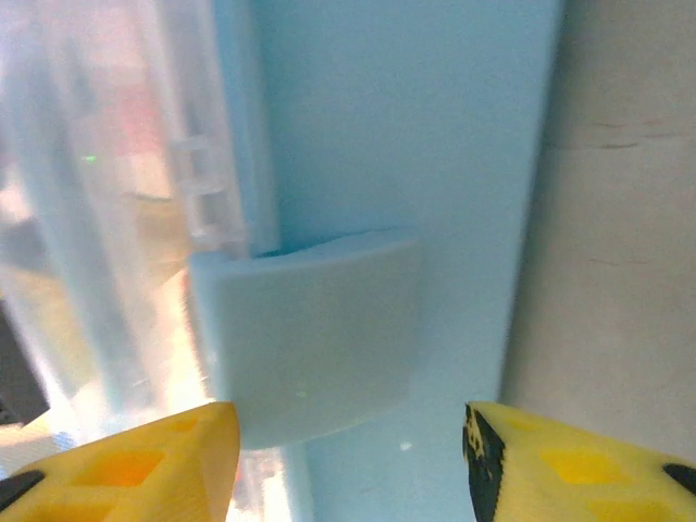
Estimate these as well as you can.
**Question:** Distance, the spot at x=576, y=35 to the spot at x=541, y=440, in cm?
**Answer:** 8.8 cm

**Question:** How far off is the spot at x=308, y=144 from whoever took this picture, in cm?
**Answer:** 8.5 cm

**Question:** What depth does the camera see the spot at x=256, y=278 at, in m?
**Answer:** 0.082 m

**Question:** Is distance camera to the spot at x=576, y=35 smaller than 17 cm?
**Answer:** yes

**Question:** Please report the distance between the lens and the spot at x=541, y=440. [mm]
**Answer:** 70 mm

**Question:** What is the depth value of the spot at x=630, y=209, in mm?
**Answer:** 92 mm

